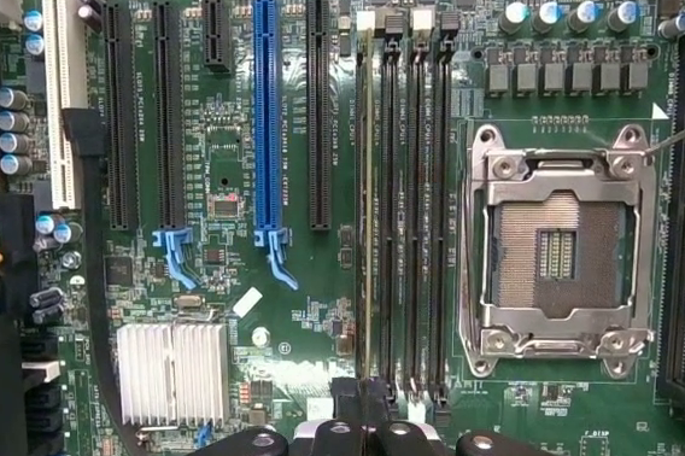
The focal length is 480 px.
Q: Sweeping the gripper from the image's left edge toward its right edge, which object does it meet first, the open processor socket near column 556, row 253 or the finned silver heatsink near column 173, row 370?
A: The finned silver heatsink
Q: Does moving the finned silver heatsink near column 173, row 370 a short way to the right in the image take it farther from the open processor socket near column 556, row 253?
A: No
